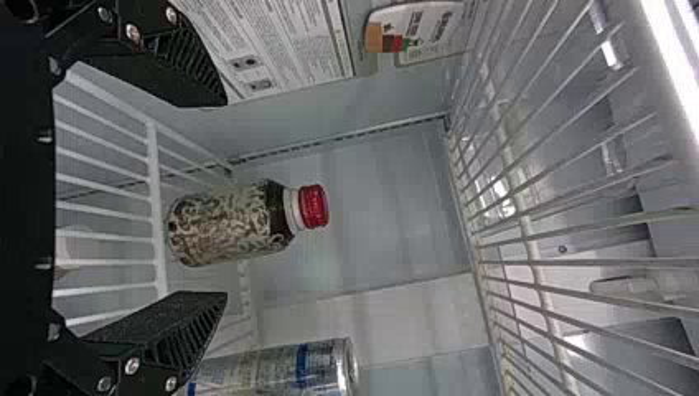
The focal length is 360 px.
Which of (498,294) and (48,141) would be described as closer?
(48,141)

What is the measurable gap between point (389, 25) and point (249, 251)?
0.669 ft

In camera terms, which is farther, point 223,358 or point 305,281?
point 305,281

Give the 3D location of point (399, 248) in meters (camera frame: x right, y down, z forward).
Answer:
(0.055, 0.064, 0.444)

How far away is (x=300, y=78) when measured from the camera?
30.4cm

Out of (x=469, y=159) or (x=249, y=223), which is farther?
(x=469, y=159)

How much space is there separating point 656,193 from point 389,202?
286mm

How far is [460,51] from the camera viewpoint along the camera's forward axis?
305 millimetres

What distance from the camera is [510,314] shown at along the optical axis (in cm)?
33.1

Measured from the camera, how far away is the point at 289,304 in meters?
0.443

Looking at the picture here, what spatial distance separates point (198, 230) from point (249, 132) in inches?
5.54

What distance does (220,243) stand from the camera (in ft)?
0.940

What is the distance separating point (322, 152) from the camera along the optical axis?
1.542 feet

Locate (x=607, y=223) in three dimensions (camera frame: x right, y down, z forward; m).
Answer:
(0.111, 0.012, 0.156)

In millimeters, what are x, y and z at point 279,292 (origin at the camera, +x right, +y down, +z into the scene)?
(-95, 121, 450)

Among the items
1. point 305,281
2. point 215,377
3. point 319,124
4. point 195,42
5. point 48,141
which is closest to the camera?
point 48,141

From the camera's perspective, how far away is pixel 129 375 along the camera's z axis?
4.00 inches

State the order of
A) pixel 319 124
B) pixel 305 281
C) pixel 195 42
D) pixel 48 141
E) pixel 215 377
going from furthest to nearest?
1. pixel 305 281
2. pixel 319 124
3. pixel 215 377
4. pixel 195 42
5. pixel 48 141

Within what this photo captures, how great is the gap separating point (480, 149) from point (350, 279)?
0.224 metres

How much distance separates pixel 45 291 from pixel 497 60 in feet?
0.876

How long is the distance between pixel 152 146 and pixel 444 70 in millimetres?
263

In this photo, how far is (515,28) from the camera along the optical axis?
0.691 ft

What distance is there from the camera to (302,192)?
11.75 inches
